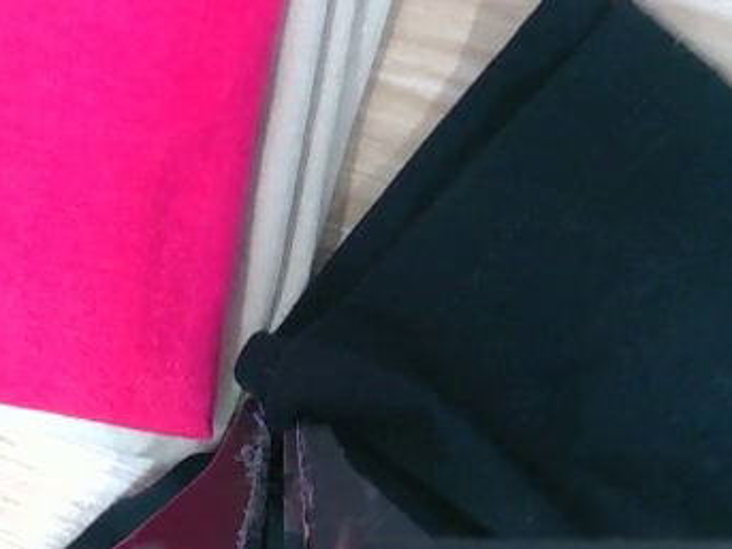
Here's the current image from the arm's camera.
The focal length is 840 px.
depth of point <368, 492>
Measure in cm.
9.9 centimeters
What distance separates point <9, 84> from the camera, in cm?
13.6 centimeters
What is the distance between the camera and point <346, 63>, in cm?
15.3 centimeters
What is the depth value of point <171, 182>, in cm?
14.1 centimeters
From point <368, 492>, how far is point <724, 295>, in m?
0.091 meters
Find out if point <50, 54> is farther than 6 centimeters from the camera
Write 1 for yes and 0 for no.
1
